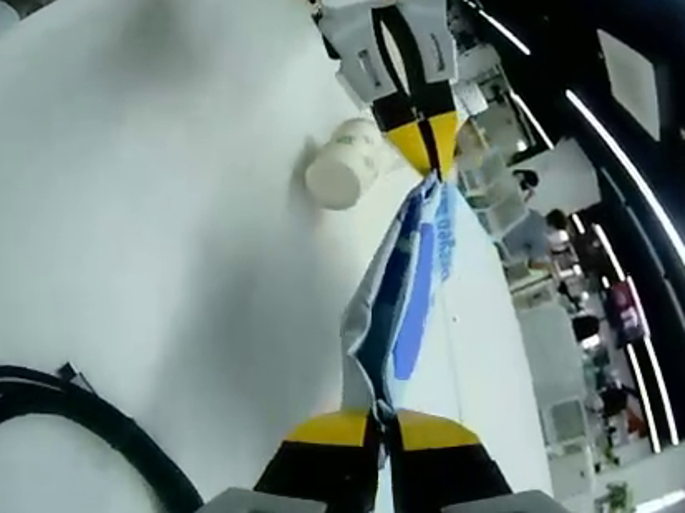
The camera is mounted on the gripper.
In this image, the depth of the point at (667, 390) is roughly three hundred twenty-five centimetres.
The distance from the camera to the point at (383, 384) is twelve centimetres.
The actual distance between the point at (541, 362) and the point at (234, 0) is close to one hundred eighty-four centimetres.
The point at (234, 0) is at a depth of thirty-five centimetres.
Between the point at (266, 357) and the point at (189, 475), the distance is nine centimetres.
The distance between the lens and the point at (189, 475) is fourteen centimetres.
